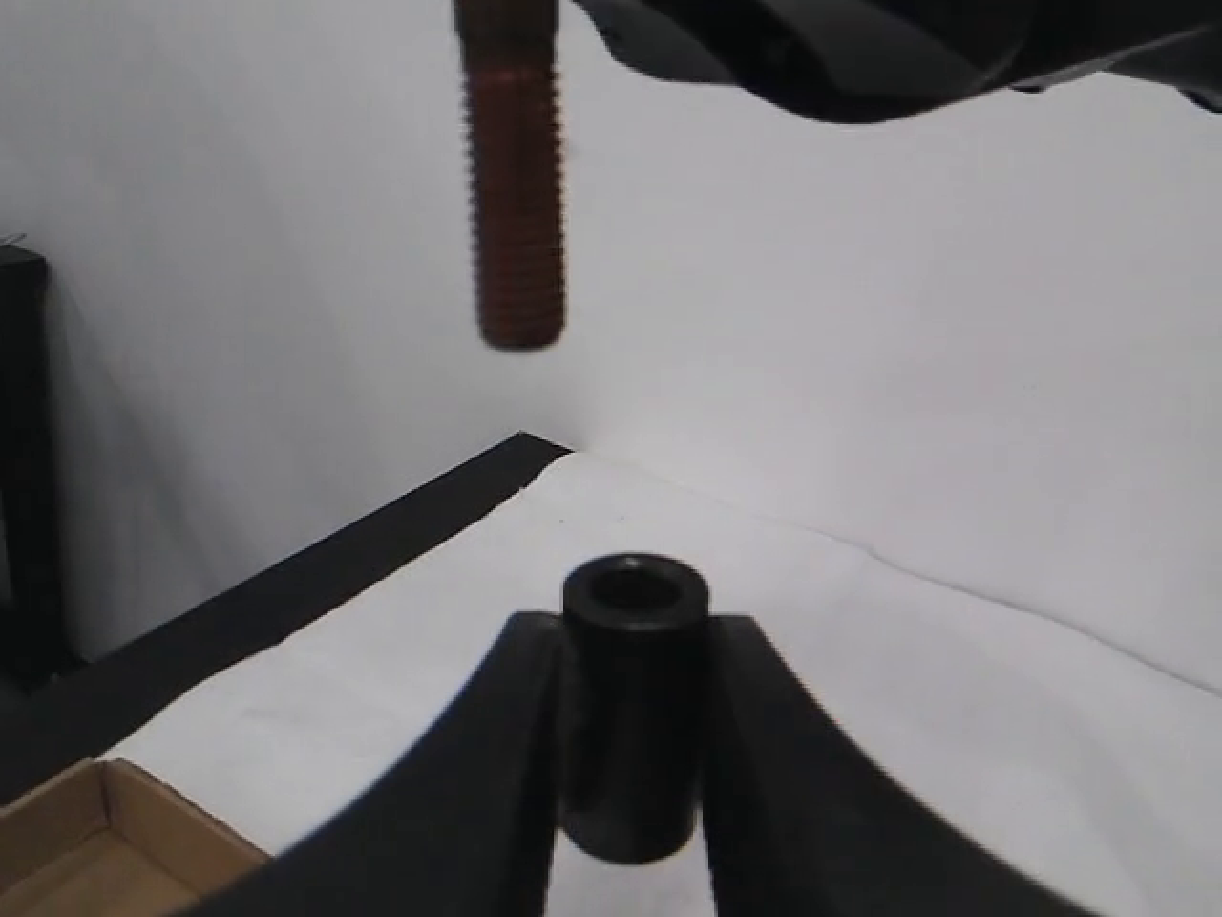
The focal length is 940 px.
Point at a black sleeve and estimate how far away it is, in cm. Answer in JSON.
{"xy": [634, 734], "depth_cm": 10.5}
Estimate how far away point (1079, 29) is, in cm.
12.2
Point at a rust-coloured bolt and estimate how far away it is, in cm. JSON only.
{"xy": [512, 191], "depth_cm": 8.1}
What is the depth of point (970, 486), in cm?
74.8
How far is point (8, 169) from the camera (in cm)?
116.1
